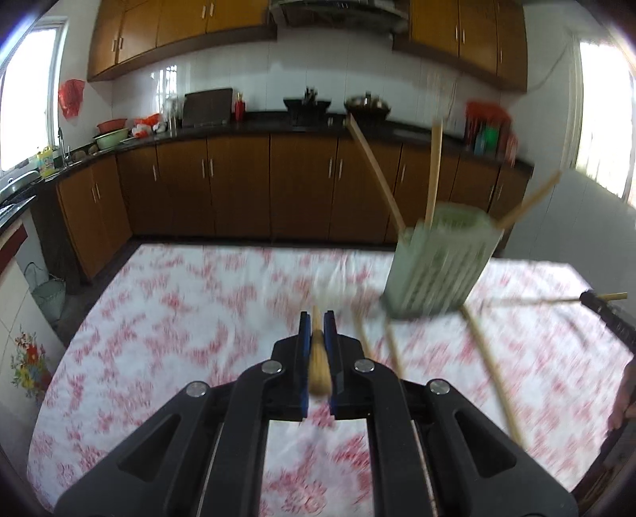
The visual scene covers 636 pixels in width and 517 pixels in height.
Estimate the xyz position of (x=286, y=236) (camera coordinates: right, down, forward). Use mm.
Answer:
(-201, -149, 1589)

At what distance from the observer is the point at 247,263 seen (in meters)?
0.394

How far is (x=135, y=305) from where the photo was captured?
11.18 inches

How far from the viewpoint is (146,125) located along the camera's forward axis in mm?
1438

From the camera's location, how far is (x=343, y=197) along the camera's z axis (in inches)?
56.79

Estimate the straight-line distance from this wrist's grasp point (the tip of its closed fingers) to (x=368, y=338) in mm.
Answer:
179

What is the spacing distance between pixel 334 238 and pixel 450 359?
137.9cm

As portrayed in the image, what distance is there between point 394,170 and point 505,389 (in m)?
1.354

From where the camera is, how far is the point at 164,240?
1586 millimetres

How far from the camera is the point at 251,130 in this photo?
119.4 centimetres

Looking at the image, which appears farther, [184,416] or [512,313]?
[512,313]

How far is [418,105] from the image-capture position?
156.3 cm

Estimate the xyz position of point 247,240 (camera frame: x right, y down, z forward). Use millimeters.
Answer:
(-471, -128, 1618)

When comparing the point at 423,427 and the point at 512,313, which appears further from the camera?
the point at 512,313

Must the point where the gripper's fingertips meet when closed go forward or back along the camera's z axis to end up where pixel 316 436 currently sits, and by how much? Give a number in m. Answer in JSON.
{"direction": "forward", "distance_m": 0.052}

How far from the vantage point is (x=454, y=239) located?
9.28 inches

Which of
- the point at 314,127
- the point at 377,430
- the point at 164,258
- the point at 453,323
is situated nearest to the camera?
the point at 377,430

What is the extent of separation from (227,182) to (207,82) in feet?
3.285

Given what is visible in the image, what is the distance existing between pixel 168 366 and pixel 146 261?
0.785 ft

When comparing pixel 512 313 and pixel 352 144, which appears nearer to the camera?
pixel 512 313

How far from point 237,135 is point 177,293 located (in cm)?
118.3

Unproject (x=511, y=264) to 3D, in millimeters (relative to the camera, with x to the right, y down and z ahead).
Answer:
(483, 12, 464)

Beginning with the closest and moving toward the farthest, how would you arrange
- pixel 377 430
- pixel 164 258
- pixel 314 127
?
pixel 377 430, pixel 164 258, pixel 314 127

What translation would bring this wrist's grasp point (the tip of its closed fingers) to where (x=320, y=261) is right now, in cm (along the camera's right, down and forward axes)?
(0.7, -3.2, 28.3)

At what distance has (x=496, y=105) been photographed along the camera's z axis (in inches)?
53.94

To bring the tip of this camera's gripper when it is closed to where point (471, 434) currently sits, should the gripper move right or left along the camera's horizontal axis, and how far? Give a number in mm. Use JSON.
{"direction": "right", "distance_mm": 41}

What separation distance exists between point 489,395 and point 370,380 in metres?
0.271
